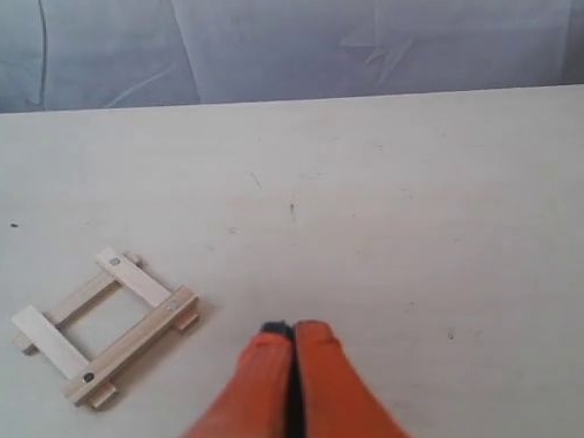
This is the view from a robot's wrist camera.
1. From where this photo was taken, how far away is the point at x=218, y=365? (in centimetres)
Somewhere near 41.0cm.
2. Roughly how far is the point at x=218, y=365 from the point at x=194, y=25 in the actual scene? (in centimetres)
roughly 48.3cm
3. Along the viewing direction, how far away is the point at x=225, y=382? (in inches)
That's 15.8in.
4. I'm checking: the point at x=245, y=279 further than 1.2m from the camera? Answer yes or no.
no
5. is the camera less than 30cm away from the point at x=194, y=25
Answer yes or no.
no
